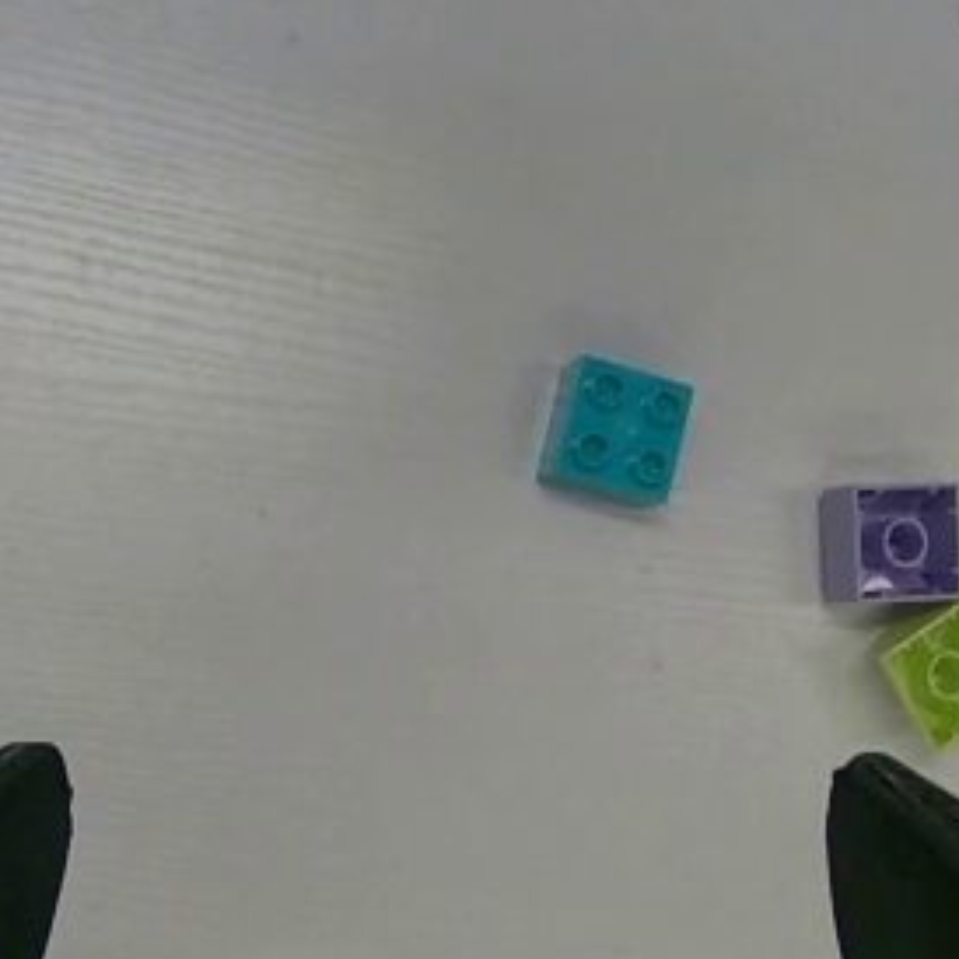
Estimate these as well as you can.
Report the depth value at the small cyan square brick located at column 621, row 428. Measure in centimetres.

Close to 34.7 centimetres.

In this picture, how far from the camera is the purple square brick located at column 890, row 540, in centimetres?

36.8 centimetres from the camera.

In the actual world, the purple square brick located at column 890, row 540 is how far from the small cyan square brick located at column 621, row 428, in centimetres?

Close to 8.2 centimetres.

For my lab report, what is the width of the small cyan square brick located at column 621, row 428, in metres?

Maybe 0.034 metres.

